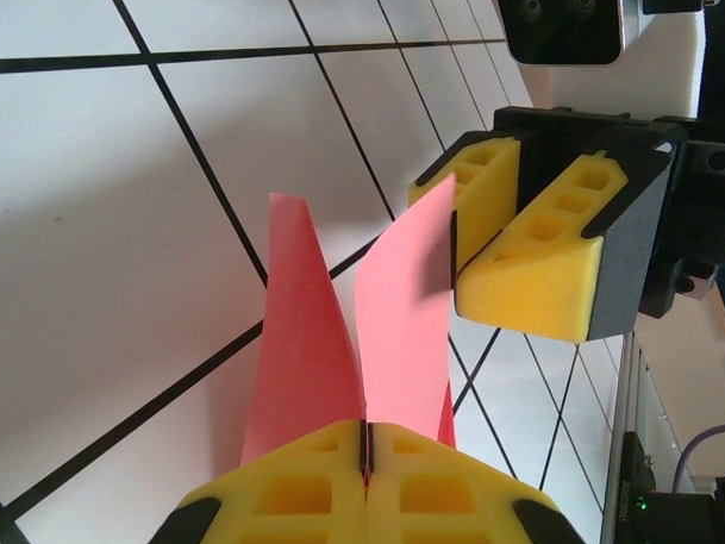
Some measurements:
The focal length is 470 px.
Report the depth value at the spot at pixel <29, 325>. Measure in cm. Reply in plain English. It's 11 cm away.
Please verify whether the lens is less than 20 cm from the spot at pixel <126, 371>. Yes.
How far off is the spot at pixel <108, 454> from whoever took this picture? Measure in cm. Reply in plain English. The depth is 12 cm.
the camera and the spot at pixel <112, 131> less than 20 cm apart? Yes.
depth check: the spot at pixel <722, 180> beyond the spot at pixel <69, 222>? Yes.
